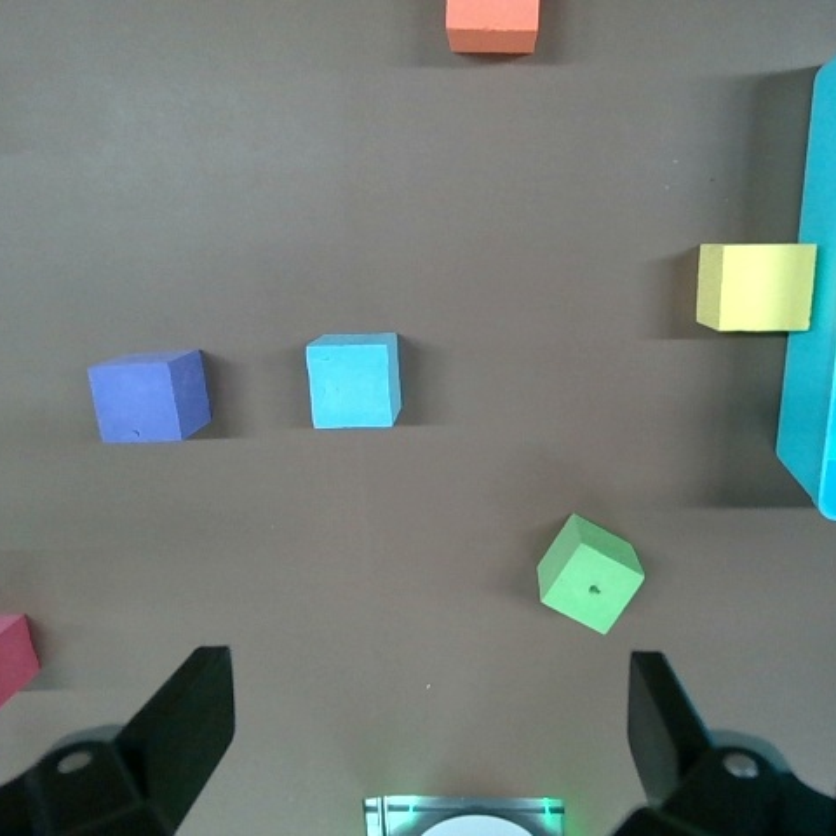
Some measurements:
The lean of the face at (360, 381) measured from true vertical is 90 degrees.
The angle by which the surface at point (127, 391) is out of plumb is 90 degrees.
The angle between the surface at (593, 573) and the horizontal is 2 degrees.
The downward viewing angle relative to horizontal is 74 degrees.
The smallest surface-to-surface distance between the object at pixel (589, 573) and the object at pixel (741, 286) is 17.9 cm.
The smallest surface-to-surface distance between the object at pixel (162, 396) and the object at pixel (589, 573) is 29.2 cm.
